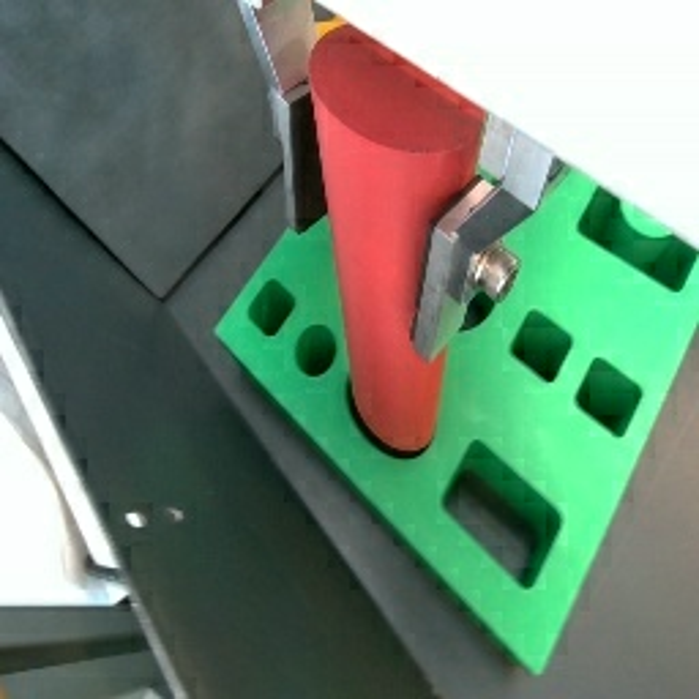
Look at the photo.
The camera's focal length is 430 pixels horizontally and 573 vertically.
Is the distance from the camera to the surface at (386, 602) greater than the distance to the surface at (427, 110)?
yep
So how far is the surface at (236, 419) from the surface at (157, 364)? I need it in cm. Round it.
about 6 centimeters
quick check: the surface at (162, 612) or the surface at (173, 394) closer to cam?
the surface at (162, 612)
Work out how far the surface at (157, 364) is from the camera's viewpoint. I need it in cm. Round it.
about 27 centimeters
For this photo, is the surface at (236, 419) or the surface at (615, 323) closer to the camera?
the surface at (615, 323)
